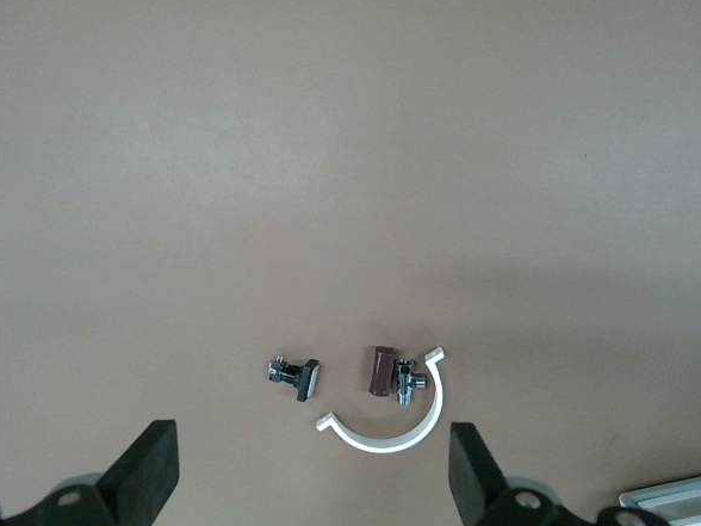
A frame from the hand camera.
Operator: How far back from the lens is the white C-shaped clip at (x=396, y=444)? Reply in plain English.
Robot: The distance from the camera to the white C-shaped clip at (x=396, y=444) is 62.3 centimeters.
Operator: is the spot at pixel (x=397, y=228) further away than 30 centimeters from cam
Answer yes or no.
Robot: Yes.
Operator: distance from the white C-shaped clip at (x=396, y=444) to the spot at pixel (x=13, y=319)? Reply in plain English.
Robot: The straight-line distance between the white C-shaped clip at (x=396, y=444) and the spot at pixel (x=13, y=319) is 56.6 centimeters.
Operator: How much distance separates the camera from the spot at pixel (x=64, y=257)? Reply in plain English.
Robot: Seen from the camera, the spot at pixel (x=64, y=257) lies at a depth of 62.6 centimeters.
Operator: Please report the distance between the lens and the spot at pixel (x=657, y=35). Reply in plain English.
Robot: Relative to the camera, the spot at pixel (x=657, y=35) sits at a depth of 56.1 centimeters.
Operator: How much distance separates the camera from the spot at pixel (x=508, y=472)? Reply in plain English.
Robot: The distance from the camera to the spot at pixel (x=508, y=472) comes out to 63.9 centimeters.
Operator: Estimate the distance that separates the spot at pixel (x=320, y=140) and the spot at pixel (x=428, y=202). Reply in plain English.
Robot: Straight-line distance, the spot at pixel (x=320, y=140) to the spot at pixel (x=428, y=202): 16.0 centimeters.
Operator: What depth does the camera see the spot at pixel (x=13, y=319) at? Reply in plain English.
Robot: The estimated depth of the spot at pixel (x=13, y=319) from the camera is 64.0 centimeters.
